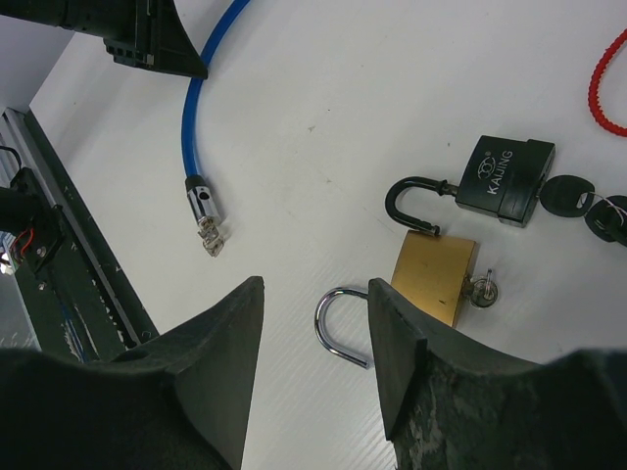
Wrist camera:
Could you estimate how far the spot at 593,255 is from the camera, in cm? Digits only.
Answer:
24.1
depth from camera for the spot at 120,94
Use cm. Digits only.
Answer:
55.0
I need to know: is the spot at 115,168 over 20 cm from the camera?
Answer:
Yes
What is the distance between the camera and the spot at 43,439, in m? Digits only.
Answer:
0.036
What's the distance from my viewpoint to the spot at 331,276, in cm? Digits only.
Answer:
32.5
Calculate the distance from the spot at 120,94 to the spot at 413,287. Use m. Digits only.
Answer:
0.510
